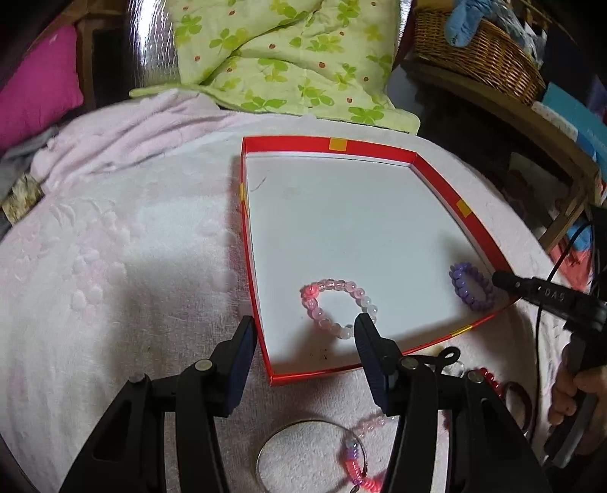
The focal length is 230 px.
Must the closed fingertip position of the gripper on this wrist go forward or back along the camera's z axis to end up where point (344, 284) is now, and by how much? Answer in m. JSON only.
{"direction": "forward", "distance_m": 0.039}

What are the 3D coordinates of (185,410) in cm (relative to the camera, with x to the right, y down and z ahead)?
(-3.5, 4.5, 5.2)

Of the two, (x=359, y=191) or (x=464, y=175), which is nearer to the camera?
(x=359, y=191)

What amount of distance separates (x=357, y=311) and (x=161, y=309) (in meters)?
0.141

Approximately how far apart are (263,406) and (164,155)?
0.385m

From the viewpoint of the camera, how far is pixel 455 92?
18.37 inches

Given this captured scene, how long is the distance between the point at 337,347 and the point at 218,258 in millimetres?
112

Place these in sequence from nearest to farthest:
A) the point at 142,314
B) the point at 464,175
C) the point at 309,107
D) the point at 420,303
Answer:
1. the point at 142,314
2. the point at 420,303
3. the point at 464,175
4. the point at 309,107

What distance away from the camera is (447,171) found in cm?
38.8

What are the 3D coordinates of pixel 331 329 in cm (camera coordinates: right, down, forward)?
(1.8, 4.5, 14.6)

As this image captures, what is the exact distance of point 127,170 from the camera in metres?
0.268

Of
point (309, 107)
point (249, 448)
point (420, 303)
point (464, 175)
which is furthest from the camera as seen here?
point (309, 107)

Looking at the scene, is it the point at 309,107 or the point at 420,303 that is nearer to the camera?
the point at 420,303

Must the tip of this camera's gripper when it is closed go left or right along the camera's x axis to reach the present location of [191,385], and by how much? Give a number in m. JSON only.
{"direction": "left", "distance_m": 0.037}

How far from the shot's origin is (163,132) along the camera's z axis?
1.003 ft

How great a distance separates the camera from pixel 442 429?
107 mm

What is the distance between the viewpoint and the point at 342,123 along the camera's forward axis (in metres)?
0.457

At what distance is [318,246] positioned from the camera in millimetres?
189

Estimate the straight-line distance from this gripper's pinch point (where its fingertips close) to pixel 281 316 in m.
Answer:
0.023

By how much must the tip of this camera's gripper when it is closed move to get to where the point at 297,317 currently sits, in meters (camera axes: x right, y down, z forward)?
(-0.003, 0.003, 0.019)

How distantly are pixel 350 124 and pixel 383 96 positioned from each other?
0.359 m

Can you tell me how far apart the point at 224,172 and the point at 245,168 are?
2.9 cm

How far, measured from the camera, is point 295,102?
487 mm

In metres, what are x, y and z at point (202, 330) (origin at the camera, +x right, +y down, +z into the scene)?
(-0.067, 0.047, 0.140)

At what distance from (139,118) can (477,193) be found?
2.150 feet

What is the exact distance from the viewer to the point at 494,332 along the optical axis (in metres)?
0.160

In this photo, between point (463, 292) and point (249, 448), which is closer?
point (249, 448)
